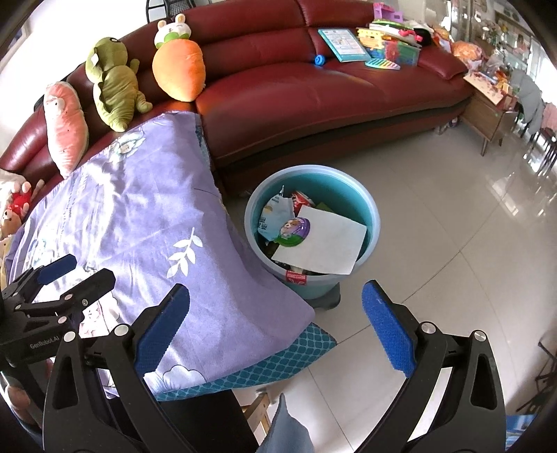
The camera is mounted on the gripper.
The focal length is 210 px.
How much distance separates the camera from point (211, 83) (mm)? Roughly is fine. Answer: 803
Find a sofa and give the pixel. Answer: (313, 105)
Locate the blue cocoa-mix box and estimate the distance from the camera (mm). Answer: not in the image
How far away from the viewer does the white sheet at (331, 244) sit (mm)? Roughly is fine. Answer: 341
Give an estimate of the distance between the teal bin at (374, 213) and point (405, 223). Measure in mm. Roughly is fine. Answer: 583
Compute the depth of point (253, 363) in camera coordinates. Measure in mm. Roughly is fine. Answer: 208
